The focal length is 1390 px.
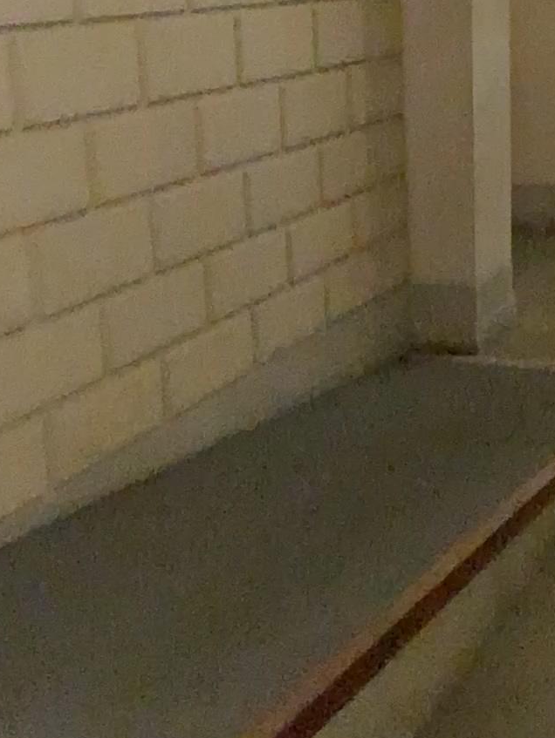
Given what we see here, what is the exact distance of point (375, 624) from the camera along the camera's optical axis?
323 centimetres

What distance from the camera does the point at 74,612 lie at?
11.5 feet

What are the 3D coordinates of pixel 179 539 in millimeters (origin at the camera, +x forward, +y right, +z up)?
(4017, -279, -485)

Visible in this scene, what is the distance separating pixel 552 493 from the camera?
14.7ft

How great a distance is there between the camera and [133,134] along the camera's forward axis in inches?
175

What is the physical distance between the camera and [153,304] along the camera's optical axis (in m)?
4.64

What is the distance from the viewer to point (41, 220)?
13.3 feet

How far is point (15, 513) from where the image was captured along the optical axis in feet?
13.4

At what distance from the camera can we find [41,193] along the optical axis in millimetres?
4030

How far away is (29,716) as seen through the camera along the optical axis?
2.95m
